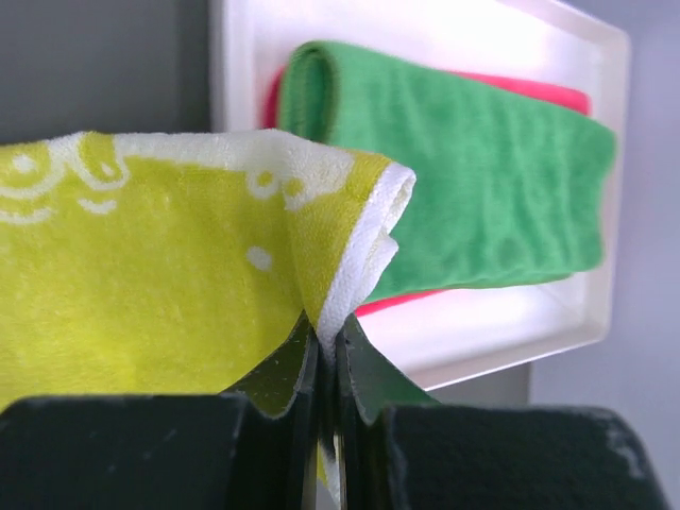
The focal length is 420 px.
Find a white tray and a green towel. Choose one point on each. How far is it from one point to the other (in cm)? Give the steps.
White tray: pixel (454, 335), depth ≈ 33.2 cm
Green towel: pixel (511, 167), depth ≈ 31.5 cm
Offset across the image ≈ 13.6 cm
Depth offset = 33.2 - 31.5 = 1.7 cm
Distance = √(offset across the image² + depth offset²) = √(13.6² + 1.7²) = 13.7 cm
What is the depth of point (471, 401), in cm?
37.7
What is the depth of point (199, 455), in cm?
3.0
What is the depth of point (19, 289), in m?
0.184
